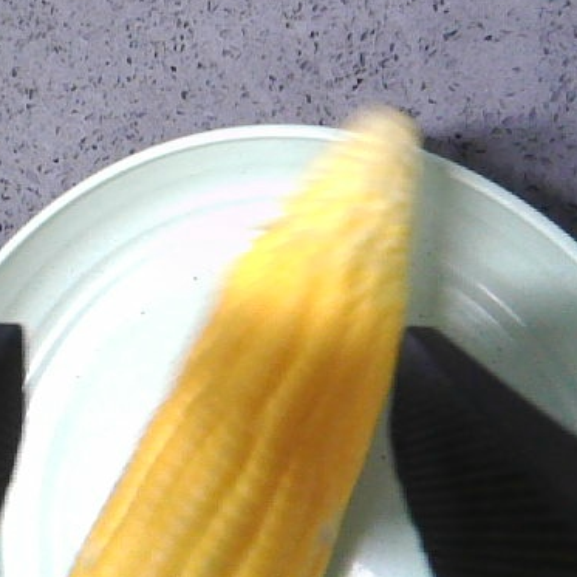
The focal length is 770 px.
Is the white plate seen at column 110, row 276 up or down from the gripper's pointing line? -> For pointing at the white plate seen at column 110, row 276, the required vertical shift in the gripper's frame is down.
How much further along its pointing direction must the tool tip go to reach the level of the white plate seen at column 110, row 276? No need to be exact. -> Along the gripper's pointing direction, the white plate seen at column 110, row 276 lies ahead of the fingertips by 0.09 m.
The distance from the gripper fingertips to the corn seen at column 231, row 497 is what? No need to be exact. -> The straight-line distance between the gripper tips and the corn seen at column 231, row 497 is 0.04 m.
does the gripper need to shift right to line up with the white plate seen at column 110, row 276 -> Nope.
